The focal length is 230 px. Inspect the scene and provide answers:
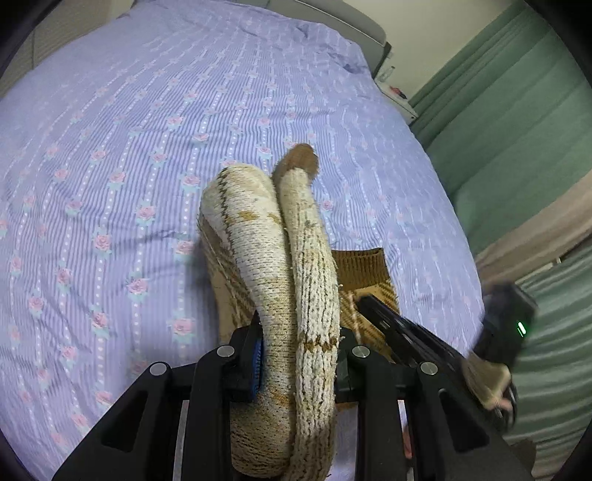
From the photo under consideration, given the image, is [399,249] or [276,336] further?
[399,249]

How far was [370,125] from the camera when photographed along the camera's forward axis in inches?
22.44

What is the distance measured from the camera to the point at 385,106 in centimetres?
78.8

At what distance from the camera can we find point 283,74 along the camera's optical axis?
19.22 inches

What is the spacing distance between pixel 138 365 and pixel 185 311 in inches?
3.19

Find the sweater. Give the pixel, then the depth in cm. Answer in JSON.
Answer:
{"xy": [282, 267], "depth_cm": 9.3}

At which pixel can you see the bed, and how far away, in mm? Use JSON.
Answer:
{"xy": [111, 148], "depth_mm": 220}

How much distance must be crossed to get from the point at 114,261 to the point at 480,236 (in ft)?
5.370

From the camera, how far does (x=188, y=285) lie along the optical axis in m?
0.223

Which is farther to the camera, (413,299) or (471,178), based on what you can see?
(471,178)

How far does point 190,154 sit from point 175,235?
4.93 inches

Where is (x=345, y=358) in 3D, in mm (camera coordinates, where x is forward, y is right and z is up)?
(76, 19, -39)

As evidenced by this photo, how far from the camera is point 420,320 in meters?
0.367

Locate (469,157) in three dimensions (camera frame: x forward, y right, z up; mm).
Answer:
(1125, 1227, 660)

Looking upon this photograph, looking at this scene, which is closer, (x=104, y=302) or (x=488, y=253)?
(x=104, y=302)

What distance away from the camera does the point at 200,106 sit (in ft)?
1.029

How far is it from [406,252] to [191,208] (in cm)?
38.6

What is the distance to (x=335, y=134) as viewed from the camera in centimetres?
44.9

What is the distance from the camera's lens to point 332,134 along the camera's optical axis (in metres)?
0.444
